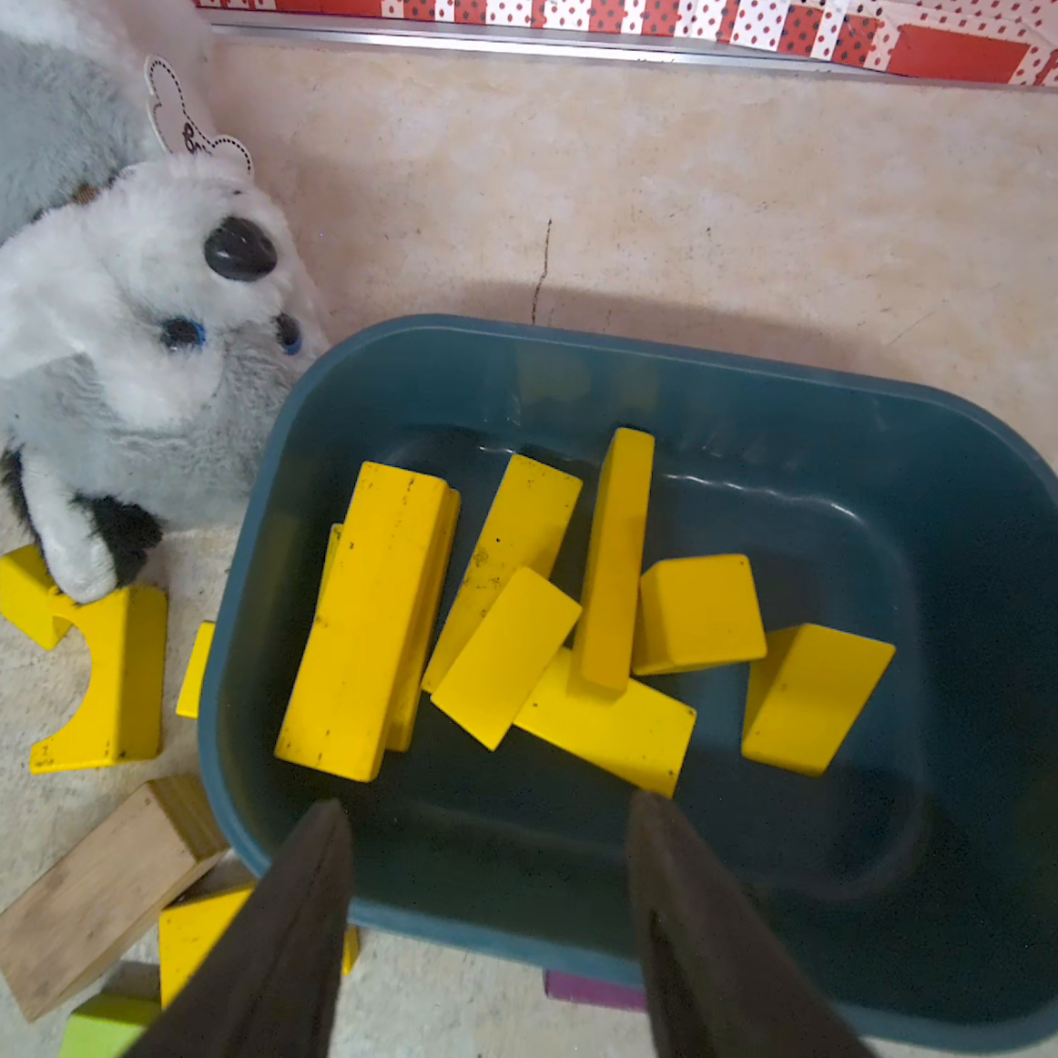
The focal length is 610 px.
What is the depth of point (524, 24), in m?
0.365
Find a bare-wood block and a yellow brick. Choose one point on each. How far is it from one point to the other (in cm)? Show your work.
Bare-wood block: pixel (60, 934), depth ~ 18.2 cm
Yellow brick: pixel (813, 684), depth ~ 20.1 cm
Offset in the image plane ~ 24.4 cm
Depth offset = 20.1 - 18.2 = 1.9 cm
Distance = sqrt(offset in the image plane**2 + depth offset**2) = sqrt(24.4**2 + 1.9**2) = 24.5 cm
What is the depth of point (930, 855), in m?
0.202
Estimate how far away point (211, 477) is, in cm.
19.3
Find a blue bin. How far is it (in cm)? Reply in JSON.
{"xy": [934, 869], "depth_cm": 19.8}
